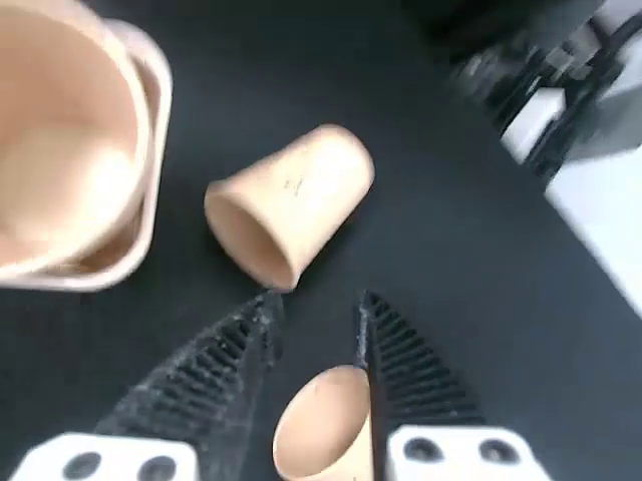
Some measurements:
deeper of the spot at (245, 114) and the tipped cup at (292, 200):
the spot at (245, 114)
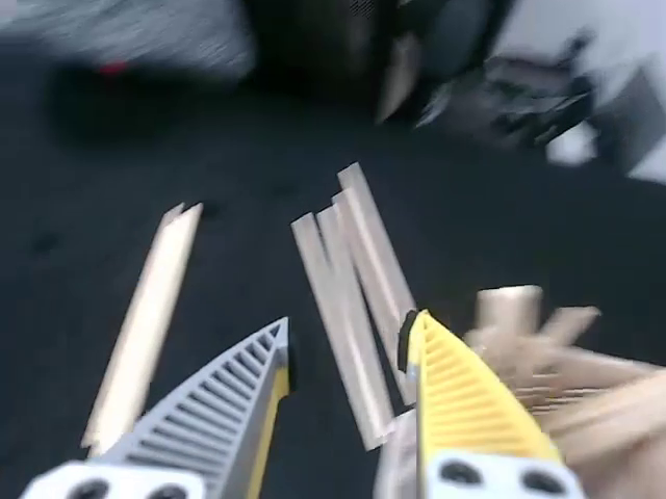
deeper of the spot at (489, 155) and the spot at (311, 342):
the spot at (489, 155)
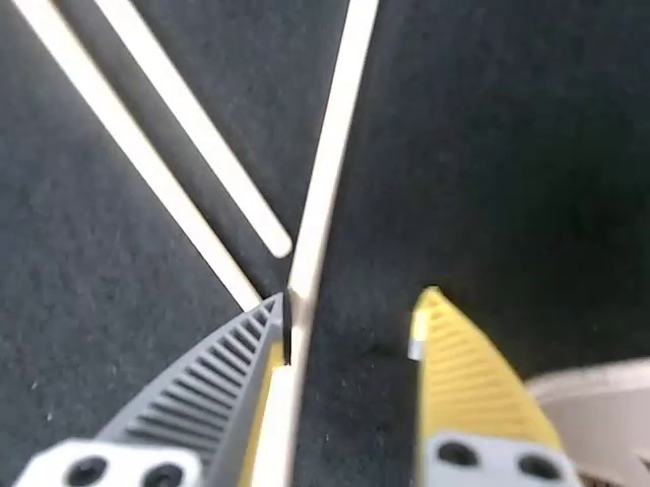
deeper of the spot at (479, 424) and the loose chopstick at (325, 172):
the loose chopstick at (325, 172)
